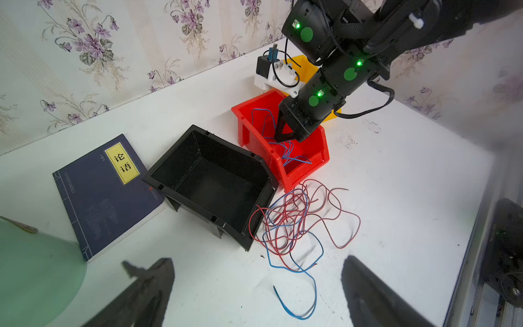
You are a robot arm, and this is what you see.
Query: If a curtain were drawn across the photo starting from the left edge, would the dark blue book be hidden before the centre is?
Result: yes
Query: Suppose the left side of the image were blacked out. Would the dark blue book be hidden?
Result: yes
